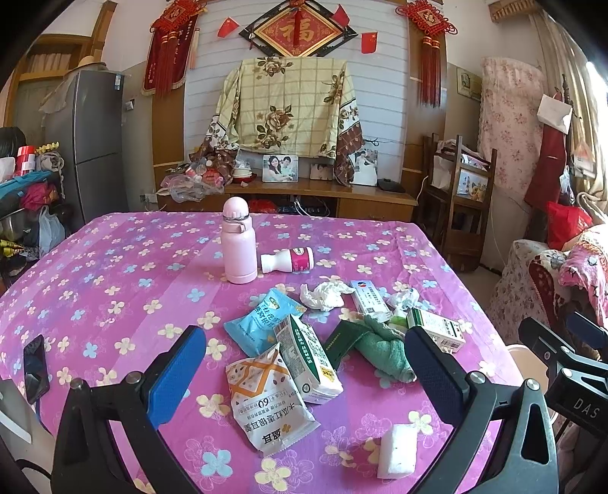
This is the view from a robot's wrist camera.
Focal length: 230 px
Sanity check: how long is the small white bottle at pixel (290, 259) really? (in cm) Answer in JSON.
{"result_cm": 10.9}
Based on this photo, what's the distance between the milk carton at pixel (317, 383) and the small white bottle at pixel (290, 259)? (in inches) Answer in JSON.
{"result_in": 11.6}
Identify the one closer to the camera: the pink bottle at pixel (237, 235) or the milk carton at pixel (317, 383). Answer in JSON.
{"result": "milk carton"}
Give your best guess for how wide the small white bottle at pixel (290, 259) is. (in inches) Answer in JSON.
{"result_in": 1.9}
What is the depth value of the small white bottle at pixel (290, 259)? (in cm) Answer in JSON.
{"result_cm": 47.9}
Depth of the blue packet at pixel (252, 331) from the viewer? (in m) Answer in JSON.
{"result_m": 0.316}
